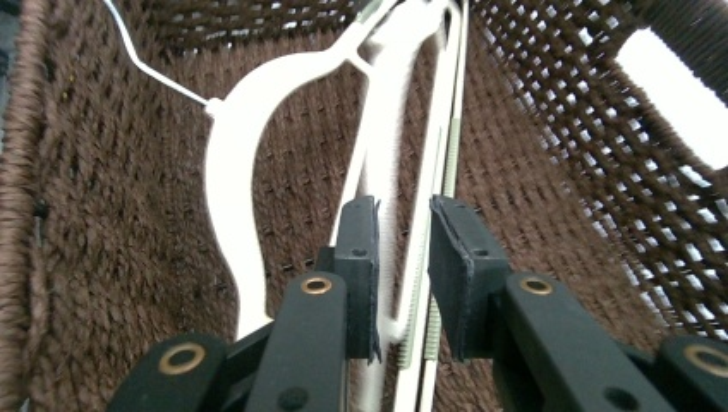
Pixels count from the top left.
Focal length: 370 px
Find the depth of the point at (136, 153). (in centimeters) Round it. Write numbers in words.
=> eighteen centimetres
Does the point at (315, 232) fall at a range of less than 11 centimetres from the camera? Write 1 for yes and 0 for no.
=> 0
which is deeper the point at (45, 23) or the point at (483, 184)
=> the point at (483, 184)
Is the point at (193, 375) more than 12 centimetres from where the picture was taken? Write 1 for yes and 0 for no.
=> 0
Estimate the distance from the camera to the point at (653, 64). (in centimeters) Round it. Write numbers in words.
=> nineteen centimetres
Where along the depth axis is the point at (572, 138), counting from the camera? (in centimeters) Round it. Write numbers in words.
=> twenty-four centimetres
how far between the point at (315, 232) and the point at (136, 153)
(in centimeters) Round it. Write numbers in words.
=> ten centimetres
